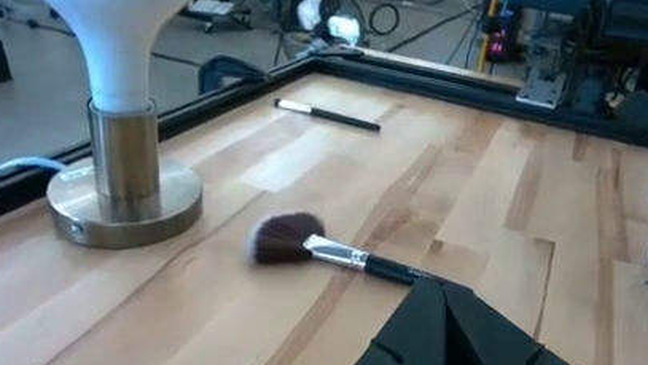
Find the distance between the surface at <112, 145> and the camera. Answer: 349 mm
Find the distance between the surface at <542, 169> and the camera. Answer: 492 mm
Find the distance between the surface at <78, 184> and the camera. Answer: 375 mm
Find the distance between the surface at <365, 54> and the camera. Answer: 764 mm
